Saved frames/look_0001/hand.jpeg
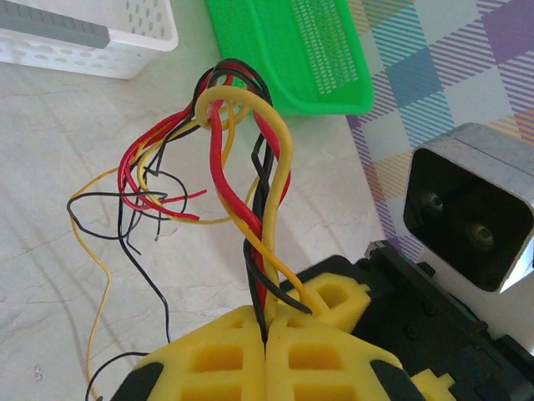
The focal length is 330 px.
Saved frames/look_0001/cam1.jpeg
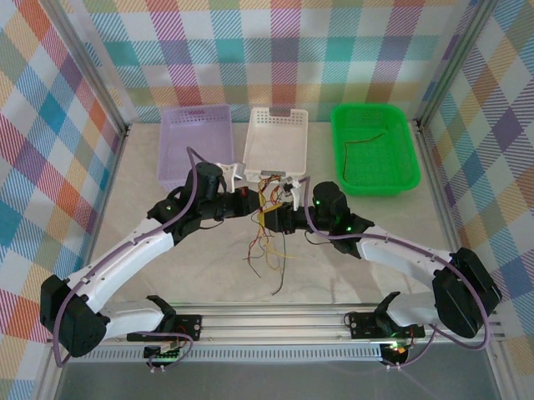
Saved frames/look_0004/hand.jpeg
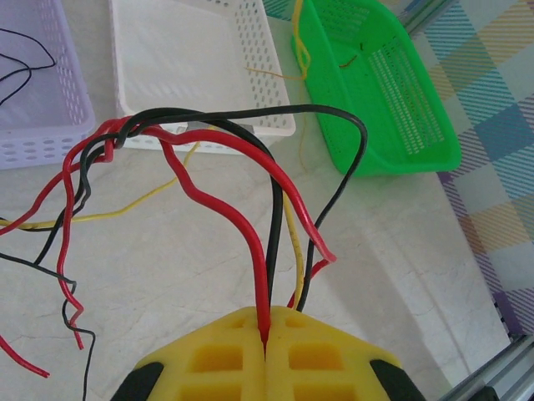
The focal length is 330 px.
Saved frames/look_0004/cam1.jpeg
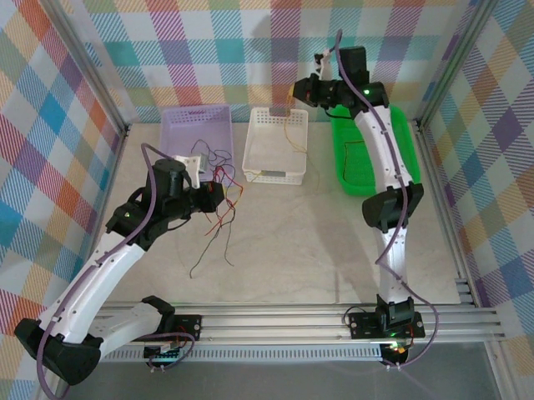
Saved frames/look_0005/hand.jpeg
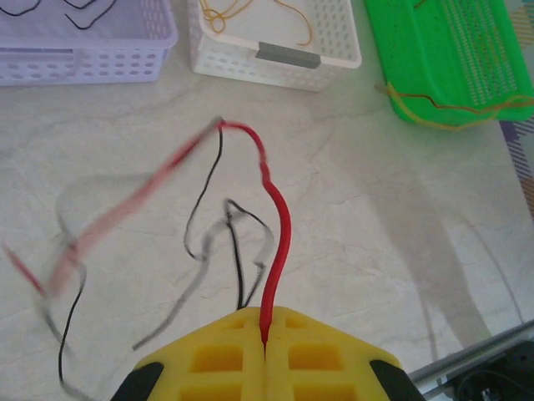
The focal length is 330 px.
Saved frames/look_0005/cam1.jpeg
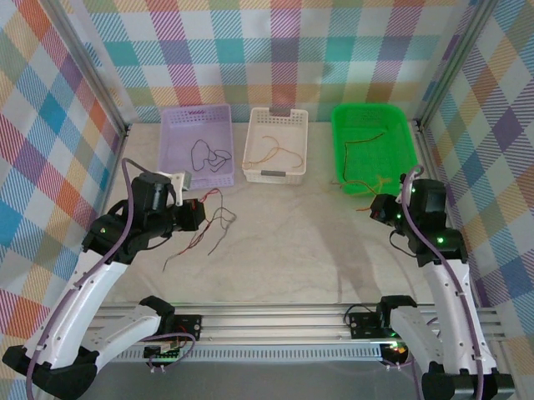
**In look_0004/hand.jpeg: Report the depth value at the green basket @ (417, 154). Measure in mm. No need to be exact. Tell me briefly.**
Maybe 634 millimetres.

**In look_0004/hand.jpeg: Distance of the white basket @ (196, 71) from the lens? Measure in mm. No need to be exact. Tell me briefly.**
Estimated at 476 millimetres.

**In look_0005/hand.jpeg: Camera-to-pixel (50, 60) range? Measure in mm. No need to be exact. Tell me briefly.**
289 millimetres from the camera.

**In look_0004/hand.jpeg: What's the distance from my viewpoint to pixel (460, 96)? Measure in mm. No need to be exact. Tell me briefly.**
Estimated at 728 millimetres.

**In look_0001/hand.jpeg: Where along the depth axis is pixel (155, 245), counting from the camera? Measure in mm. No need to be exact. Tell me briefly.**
Roughly 323 millimetres from the viewpoint.

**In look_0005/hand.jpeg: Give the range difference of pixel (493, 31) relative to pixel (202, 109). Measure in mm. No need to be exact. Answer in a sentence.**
The gap is 193 millimetres.

